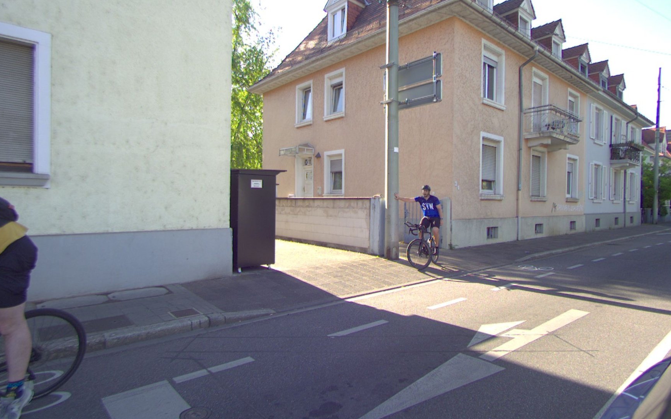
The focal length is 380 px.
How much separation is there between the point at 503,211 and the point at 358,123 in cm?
640

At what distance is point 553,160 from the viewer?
57.4 ft

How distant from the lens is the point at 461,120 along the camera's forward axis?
1240 cm

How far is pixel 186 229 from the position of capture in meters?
6.59

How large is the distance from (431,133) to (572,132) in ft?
34.5

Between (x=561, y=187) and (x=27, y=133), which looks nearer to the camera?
(x=27, y=133)

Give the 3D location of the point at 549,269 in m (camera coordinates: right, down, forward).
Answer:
(5.04, 1.36, 9.19)

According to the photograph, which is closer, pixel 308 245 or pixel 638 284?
pixel 638 284

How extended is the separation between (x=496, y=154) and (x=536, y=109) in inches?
160

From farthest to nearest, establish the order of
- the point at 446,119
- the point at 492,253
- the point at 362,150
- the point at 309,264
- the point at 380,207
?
1. the point at 362,150
2. the point at 446,119
3. the point at 492,253
4. the point at 380,207
5. the point at 309,264

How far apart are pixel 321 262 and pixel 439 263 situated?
2961 millimetres

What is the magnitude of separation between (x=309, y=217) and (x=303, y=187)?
6.59 meters

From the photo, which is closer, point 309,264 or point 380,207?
point 309,264

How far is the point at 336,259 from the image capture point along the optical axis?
353 inches

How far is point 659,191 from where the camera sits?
31502mm

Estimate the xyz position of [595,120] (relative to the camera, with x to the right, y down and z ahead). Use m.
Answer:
(14.16, -4.67, 21.19)

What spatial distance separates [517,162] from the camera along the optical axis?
15160mm

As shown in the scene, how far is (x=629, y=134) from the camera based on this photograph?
2561cm

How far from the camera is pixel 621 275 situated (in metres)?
8.50

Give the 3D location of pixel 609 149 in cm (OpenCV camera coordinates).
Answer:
(1627, -343, 2317)

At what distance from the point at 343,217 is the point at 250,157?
18.6 metres

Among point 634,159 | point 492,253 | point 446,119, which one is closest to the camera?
point 492,253

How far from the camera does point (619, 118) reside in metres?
25.2
